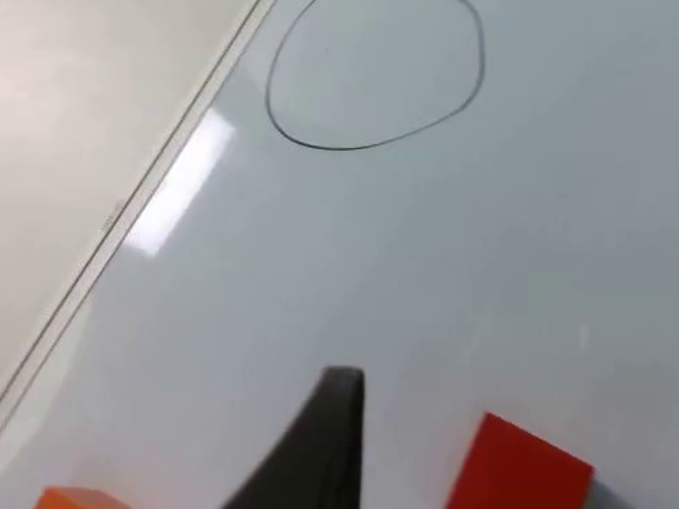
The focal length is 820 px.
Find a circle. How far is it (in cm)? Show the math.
Pixel: (375, 57)
Edges: (273, 59), (484, 59)
Size in pixels = 484 − 273 = 211 px
Real size ≈ 12.7 cm
Depth = focal length × real size ÷ size in pixels = 820 × 12.7 ÷ 211 = 49.4 cm
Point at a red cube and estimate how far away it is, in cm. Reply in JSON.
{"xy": [523, 467], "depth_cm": 35.1}
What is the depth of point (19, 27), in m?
0.548
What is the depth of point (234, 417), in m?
0.425
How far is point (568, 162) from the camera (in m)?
0.442
